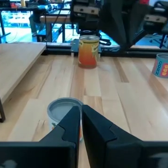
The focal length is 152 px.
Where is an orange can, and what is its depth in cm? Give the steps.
Location: (88, 51)
Opposite edges: (86, 67), (89, 35)
Apparent size = √((89 − 86)² + (67 − 35)²) = 32 px
Real size ≈ 10.7 cm
Depth = focal length × real size / apparent size = 152 × 10.7 / 32 = 50.8 cm
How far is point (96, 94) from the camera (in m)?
0.387
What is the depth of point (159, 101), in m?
0.363
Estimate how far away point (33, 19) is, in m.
3.223
